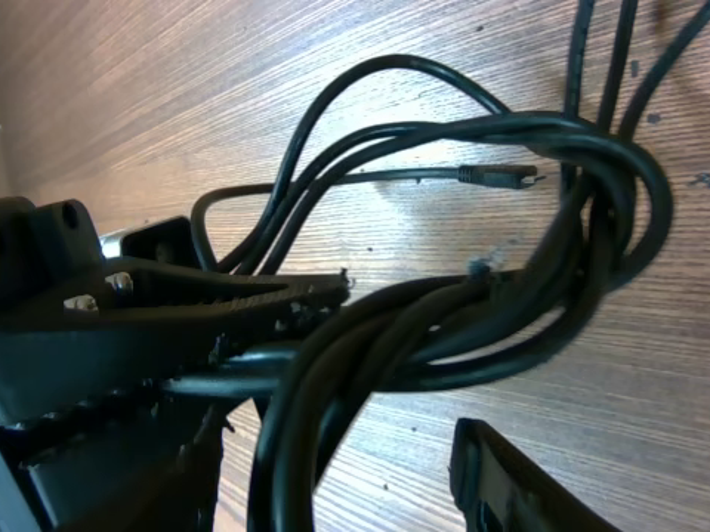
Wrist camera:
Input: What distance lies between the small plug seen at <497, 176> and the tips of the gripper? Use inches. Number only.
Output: 7.0
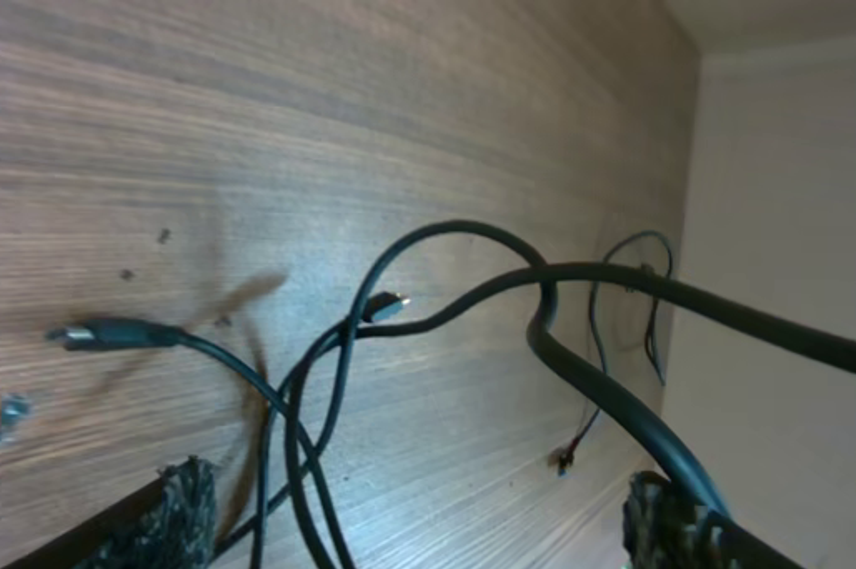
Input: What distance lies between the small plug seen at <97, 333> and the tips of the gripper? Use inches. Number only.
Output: 7.1
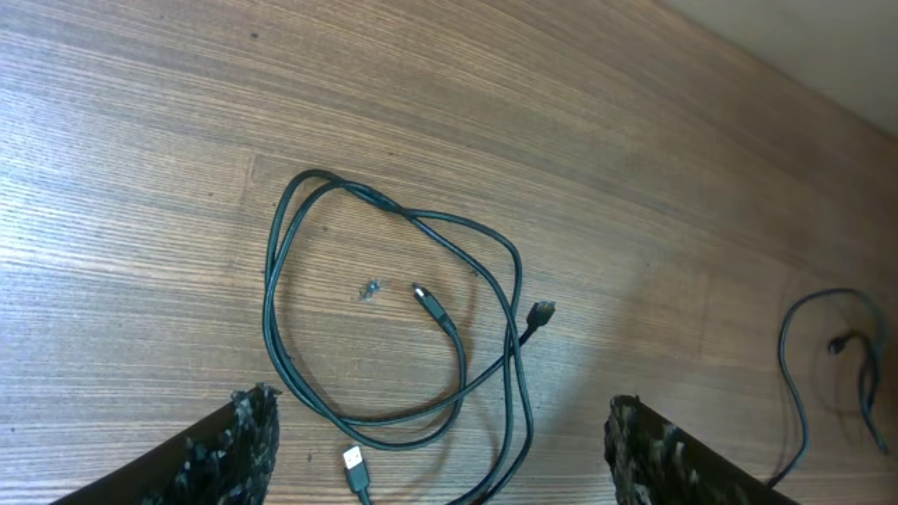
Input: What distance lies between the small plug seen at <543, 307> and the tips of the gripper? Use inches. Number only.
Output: 12.9
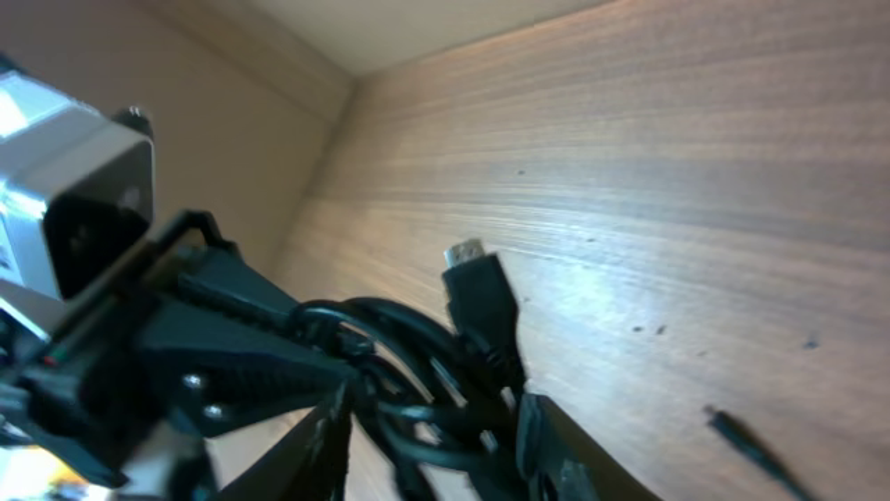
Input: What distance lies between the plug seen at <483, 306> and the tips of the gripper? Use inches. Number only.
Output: 1.7
